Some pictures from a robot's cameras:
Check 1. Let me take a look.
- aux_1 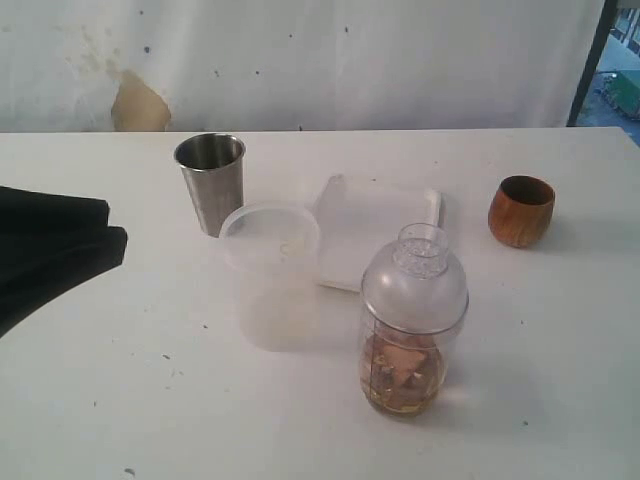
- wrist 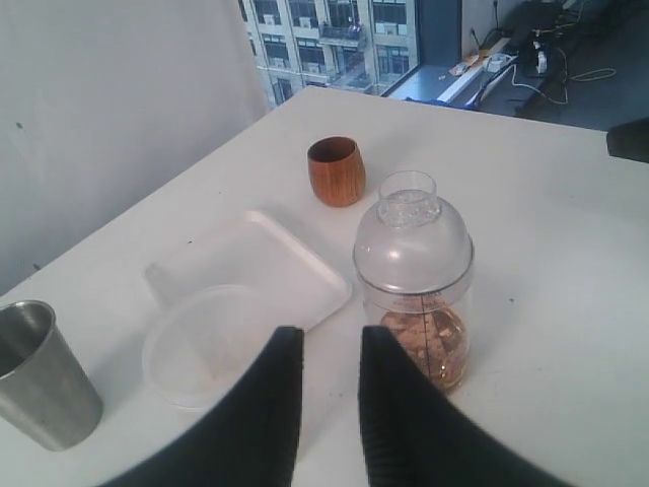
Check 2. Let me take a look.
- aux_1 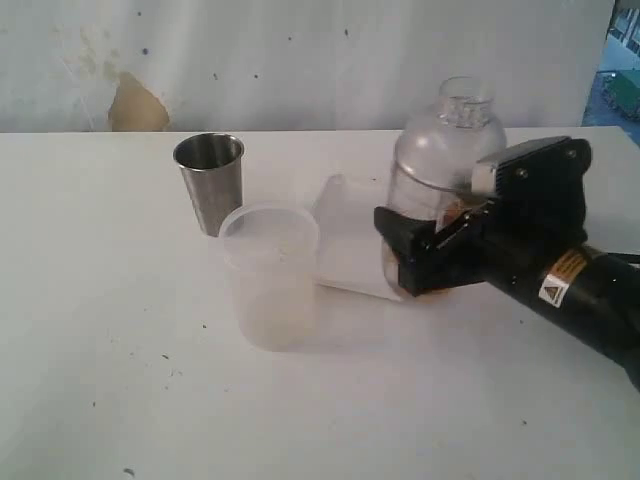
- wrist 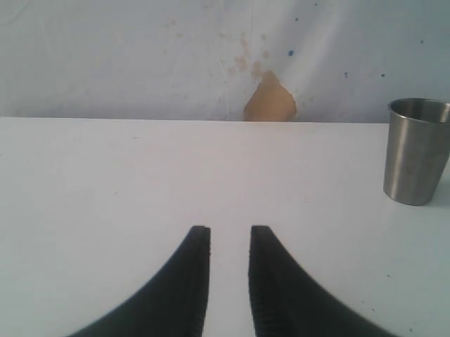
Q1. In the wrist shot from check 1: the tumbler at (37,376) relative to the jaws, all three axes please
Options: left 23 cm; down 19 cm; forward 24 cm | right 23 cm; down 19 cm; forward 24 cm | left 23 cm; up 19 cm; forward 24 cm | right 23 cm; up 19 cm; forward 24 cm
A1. left 23 cm; down 19 cm; forward 24 cm

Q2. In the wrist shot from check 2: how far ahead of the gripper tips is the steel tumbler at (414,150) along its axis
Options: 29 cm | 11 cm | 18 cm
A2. 29 cm

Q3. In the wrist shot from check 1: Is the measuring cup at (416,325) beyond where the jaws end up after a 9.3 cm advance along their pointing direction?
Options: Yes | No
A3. Yes

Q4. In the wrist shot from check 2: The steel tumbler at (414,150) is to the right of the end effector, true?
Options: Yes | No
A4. Yes

